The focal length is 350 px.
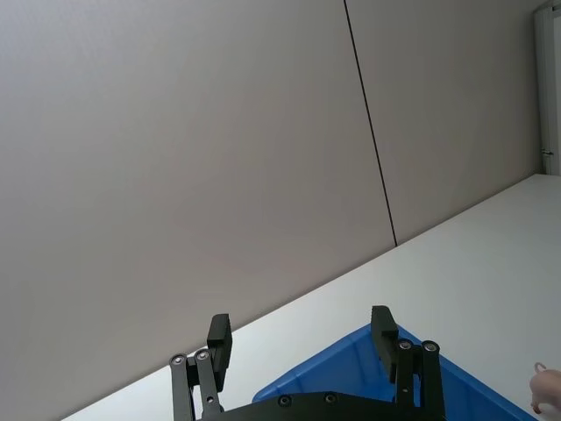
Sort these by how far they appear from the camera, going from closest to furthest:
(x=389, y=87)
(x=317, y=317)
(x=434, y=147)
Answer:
(x=317, y=317)
(x=389, y=87)
(x=434, y=147)

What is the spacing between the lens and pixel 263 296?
592 mm

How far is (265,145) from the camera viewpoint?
548 mm

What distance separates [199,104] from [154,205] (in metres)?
0.159

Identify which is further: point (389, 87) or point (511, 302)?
point (389, 87)

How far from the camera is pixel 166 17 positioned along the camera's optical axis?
46.3 cm

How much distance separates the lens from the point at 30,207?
43.8 cm

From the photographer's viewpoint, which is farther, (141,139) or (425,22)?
(425,22)

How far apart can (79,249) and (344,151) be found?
0.439m

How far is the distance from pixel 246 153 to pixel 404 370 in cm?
43.6

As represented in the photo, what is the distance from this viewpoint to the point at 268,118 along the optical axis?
542mm

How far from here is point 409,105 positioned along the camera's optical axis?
64.2 centimetres

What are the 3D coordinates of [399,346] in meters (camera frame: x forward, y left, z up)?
(0.151, -0.052, -0.062)

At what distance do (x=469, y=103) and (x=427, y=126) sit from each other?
11.8cm

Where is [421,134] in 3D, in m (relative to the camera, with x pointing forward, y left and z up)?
(0.664, -0.269, 0.136)

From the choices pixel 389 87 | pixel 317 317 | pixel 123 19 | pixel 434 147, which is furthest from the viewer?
pixel 434 147

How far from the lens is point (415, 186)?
2.238ft

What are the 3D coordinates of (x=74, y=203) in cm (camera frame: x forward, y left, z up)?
(45.6, 27.7, 0.3)

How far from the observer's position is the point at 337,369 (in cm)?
36.6

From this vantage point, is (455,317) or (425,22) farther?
(425,22)

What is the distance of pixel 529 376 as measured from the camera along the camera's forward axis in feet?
1.156

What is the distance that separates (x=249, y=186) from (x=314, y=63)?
0.224 meters

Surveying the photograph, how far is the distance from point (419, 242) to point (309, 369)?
41.2 centimetres
